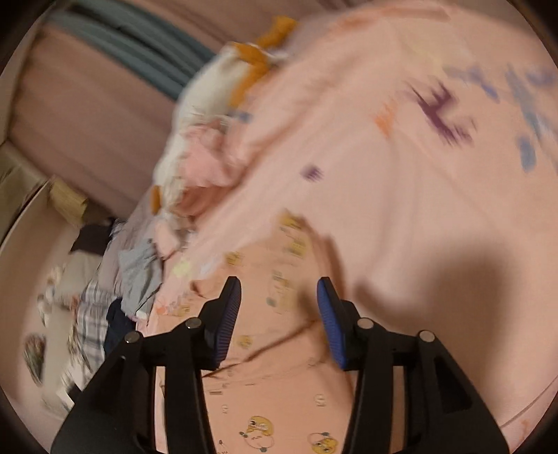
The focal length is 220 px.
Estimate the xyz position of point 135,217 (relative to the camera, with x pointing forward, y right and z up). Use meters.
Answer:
(1.065, -0.858, 0.059)

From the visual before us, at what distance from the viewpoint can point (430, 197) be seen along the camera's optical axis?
145mm

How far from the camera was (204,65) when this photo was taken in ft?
2.700

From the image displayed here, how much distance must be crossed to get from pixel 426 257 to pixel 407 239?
0.023 meters

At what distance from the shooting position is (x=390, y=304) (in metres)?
0.136

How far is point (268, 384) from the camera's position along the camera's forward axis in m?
0.167

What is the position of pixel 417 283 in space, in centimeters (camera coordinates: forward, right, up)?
(12.8, 10.0, -4.1)

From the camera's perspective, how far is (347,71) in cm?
30.0

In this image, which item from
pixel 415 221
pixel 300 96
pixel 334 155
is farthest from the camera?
pixel 300 96

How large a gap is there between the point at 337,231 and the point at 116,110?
1415 millimetres

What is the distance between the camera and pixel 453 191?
0.428 feet

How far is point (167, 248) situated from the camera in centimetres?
56.1

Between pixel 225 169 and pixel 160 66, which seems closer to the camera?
pixel 225 169

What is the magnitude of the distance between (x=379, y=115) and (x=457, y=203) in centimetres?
15.9

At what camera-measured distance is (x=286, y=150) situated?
343 millimetres

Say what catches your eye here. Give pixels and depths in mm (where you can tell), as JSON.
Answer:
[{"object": "peach garment", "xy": [276, 395], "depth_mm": 154}, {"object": "bedsheet", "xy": [401, 196], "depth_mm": 167}, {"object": "curtain", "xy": [80, 115]}]

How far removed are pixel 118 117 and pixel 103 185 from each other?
0.546m

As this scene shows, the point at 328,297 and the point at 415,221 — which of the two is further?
the point at 415,221
